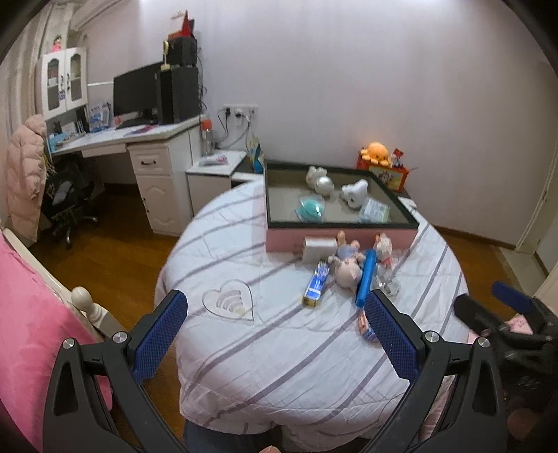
Guess how far point (379, 87) is from the lens. In camera coordinates, point (379, 87) has a depth of 105.2 centimetres.
Could you estimate how far point (137, 150) is from the camera? Measured from the camera, point (137, 150) is 98.4 centimetres away.
Out of point (352, 405) and point (280, 121), which one is the farther away? Comparing point (280, 121) and point (352, 405), the more distant object is point (280, 121).
Depth check: is point (428, 161) in front of point (306, 50) from the camera's point of view? Return a boolean. False
